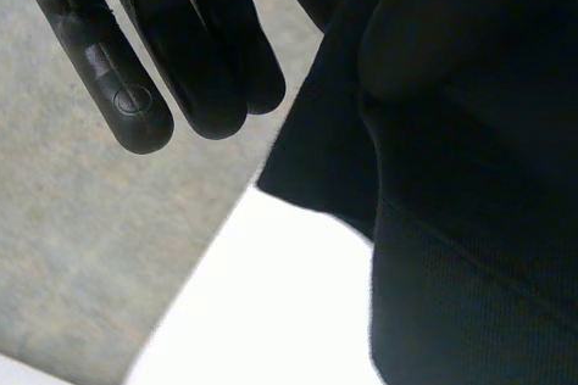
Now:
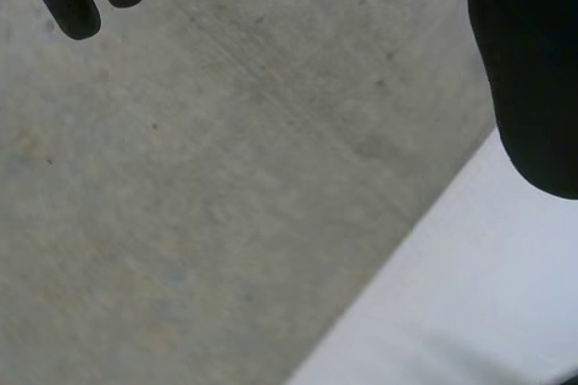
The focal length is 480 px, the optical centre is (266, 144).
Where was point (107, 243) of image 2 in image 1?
[52, 97]
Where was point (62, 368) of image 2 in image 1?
[38, 214]
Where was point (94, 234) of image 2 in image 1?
[37, 91]
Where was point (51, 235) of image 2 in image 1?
out of view
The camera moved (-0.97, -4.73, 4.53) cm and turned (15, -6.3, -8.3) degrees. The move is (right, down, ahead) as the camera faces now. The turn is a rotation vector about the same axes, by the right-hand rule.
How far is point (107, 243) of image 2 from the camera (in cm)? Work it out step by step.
In image 1: (52, 97)
Lens distortion: small
Corrected for the turn = (52, 97) rotated by (-15, 6.3, 8.3) degrees = (112, 197)
Disparity in y = 197 − 243 = -46 px
Pixels from centre = 197 − 144 = 53 px
Depth = (focal length × move down − pixels from centre × move ahead) ÷ disparity = (480 × (-4.73) − 53 × 4.53) ÷ (-46) = (-2270.4 − 240.09) ÷ (-46) = -2510.49 ÷ (-46) = 54.6 cm
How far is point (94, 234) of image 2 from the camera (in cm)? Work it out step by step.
In image 1: (37, 91)
Lens distortion: small
Corrected for the turn = (37, 91) rotated by (-15, 6.3, 8.3) degrees = (100, 189)
Disparity in y = 189 − 234 = -45 px
Pixels from centre = 189 − 144 = 45 px
Depth = (focal length × move down − pixels from centre × move ahead) ÷ disparity = (480 × (-4.73) − 45 × 4.53) ÷ (-45) = (-2270.4 − 203.85) ÷ (-45) = -2474.25 ÷ (-45) = 55.0 cm
